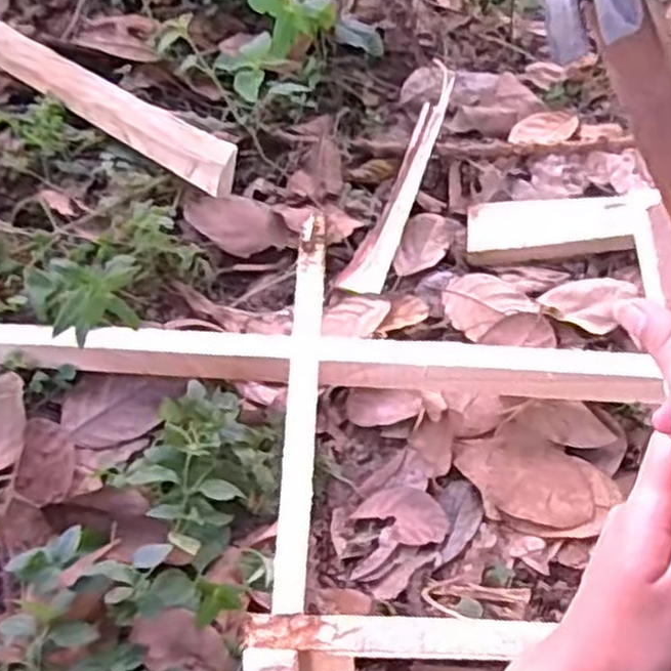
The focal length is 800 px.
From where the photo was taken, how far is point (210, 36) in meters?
1.074

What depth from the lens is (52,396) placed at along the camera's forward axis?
0.748 m

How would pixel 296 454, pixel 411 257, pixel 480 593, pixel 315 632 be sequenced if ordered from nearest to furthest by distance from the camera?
pixel 315 632
pixel 296 454
pixel 480 593
pixel 411 257

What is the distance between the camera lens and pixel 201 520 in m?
0.628

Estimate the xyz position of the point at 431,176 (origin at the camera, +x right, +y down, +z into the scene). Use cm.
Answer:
(11.4, -18.1, 94.5)

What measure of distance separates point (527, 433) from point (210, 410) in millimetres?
286

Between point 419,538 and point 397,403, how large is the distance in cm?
14.2

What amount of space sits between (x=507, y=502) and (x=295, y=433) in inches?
12.14

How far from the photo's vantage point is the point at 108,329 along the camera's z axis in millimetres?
745

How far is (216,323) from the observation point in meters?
0.825

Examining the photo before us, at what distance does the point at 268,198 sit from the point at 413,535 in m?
0.417

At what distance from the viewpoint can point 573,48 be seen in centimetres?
24.7

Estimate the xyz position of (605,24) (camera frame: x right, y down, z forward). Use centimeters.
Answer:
(8.0, -9.1, 24.1)

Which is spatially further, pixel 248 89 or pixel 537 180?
pixel 537 180

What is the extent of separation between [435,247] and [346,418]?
235 millimetres

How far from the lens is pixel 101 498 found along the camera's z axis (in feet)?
2.251

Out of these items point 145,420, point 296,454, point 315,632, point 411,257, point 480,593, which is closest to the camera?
point 315,632

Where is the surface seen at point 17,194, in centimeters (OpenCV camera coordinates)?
(-33.6, -14.6, 89.7)

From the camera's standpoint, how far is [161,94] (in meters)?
1.014

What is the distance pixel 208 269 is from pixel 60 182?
0.199m

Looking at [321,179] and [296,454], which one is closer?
[296,454]

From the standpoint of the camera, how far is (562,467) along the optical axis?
715 millimetres

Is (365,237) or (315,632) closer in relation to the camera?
(315,632)
